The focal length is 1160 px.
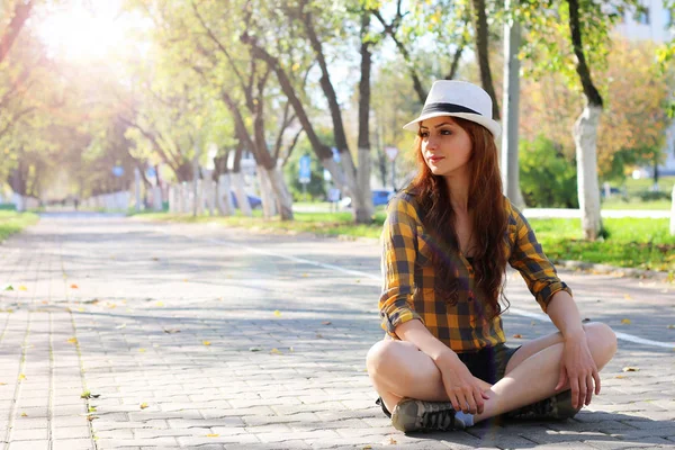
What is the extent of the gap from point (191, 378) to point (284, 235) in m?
25.5

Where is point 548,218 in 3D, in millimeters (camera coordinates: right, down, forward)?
(5285, -155, 29188)

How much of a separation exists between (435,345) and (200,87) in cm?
4023

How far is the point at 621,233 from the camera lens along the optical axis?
67.3ft

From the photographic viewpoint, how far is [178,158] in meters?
60.7

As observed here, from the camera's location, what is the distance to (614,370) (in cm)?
721

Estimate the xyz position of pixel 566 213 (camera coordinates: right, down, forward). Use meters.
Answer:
(6.52, -0.34, 33.19)

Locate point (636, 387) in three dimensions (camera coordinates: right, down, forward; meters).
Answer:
(1.67, 0.91, 6.51)

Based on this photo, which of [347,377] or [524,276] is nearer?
[524,276]

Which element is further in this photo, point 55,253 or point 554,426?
point 55,253

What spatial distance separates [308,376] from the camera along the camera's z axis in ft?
23.5

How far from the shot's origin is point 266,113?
49844 millimetres

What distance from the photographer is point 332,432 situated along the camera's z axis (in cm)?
530

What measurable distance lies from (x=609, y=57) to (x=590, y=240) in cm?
3584

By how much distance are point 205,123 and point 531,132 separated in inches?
577

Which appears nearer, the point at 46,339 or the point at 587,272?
the point at 46,339

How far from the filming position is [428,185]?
5117mm

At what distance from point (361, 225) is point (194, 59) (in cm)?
1269

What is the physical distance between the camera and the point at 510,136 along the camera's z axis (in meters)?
21.7

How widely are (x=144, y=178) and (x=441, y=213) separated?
74791 millimetres

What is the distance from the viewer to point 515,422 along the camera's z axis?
5324 mm

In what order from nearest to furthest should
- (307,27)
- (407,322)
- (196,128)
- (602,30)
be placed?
1. (407,322)
2. (602,30)
3. (307,27)
4. (196,128)

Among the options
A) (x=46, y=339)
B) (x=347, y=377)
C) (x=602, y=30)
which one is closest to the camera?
(x=347, y=377)
